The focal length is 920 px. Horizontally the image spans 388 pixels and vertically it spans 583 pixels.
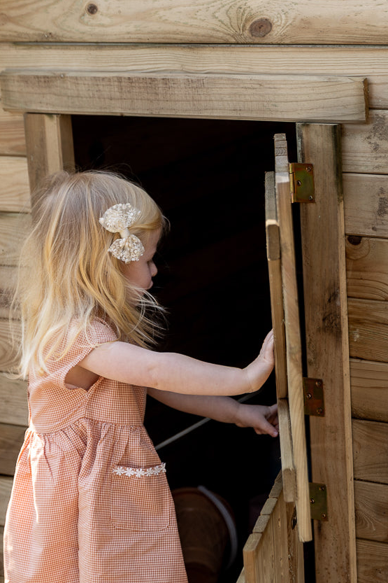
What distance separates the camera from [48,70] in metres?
2.77

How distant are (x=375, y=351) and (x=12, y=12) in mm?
1469

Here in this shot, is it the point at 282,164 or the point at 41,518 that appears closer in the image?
the point at 282,164

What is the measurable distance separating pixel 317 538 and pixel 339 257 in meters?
0.84

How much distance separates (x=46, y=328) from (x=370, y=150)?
3.26 ft

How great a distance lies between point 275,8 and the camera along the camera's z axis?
96.7 inches

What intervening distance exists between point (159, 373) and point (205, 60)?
87 cm

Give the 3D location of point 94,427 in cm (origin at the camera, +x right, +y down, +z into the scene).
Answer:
(-29, 39, 266)

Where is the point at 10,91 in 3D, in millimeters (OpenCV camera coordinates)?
(-562, -611, 2829)

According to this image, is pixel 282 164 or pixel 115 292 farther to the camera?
pixel 115 292

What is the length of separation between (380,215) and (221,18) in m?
0.68

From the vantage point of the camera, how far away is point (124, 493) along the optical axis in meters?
2.65

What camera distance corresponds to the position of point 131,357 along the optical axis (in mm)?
2468

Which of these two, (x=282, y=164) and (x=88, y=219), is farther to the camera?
(x=88, y=219)

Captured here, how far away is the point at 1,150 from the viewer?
295 centimetres

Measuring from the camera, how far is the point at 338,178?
2.44m

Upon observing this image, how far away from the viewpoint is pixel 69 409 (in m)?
2.66

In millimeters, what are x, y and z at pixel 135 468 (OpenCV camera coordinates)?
(-169, 510, 2652)

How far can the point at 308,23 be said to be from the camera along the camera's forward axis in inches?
95.5

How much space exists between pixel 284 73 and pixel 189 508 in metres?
1.85

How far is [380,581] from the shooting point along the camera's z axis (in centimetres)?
270
